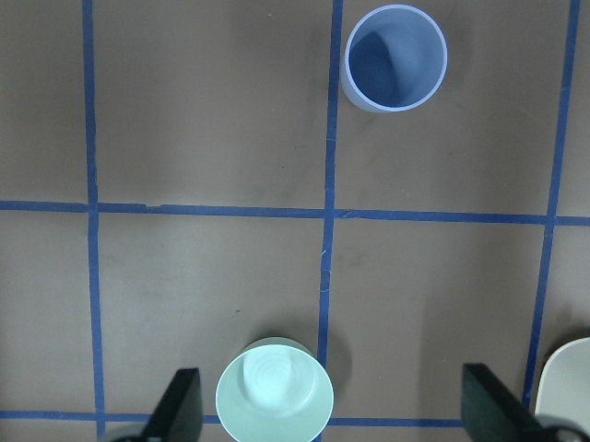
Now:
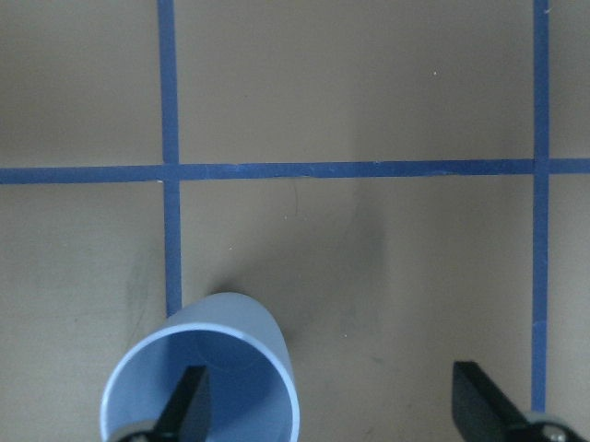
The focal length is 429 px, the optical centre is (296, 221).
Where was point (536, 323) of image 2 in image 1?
[562, 90]
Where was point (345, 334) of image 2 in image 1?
[440, 88]
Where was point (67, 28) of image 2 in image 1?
out of view
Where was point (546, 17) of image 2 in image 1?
out of view
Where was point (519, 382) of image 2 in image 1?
[548, 129]
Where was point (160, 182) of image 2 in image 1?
out of view
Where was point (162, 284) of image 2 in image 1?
[328, 46]
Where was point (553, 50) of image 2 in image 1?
out of view
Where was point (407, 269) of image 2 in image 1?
[484, 47]
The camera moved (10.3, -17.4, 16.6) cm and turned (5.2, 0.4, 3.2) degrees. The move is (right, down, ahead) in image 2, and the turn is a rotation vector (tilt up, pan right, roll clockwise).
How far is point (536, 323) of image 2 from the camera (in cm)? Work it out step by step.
Match in image 1: (562, 90)
Lens distortion: small
Corrected for the turn = (562, 90) rotated by (-5.2, -0.4, -3.2) degrees = (545, 118)
Shift in y = 118 - 323 = -205 px
Pixels from centre = 118 - 221 = -103 px
Depth = (focal length * move down - pixels from centre * move ahead) / shift = (429 * (-17.4) - (-103) * 16.6) / (-205) = (-7464.6 - (-1709.8)) / (-205) = -5754.8 / (-205) = 28.1 cm
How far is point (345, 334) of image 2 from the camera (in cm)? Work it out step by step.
Match in image 1: (440, 88)
Lens distortion: small
Corrected for the turn = (440, 88) rotated by (-5.2, -0.4, -3.2) degrees = (427, 122)
Shift in y = 122 - 334 = -212 px
Pixels from centre = 122 - 221 = -99 px
Depth = (focal length * move down - pixels from centre * move ahead) / shift = (429 * (-17.4) - (-99) * 16.6) / (-212) = (-7464.6 - (-1643.4)) / (-212) = -5821.2 / (-212) = 27.5 cm
